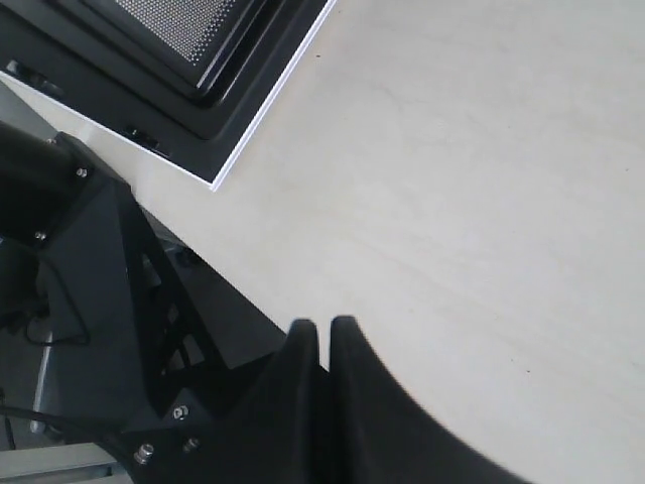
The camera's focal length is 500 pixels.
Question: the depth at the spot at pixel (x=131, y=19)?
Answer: 31.8 centimetres.

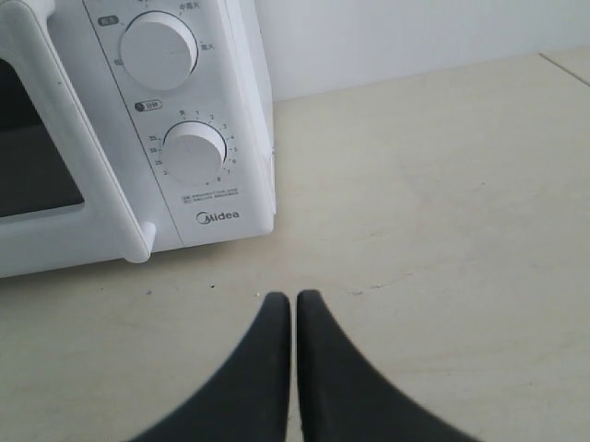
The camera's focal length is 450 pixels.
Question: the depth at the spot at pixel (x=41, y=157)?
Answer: 35.3 centimetres.

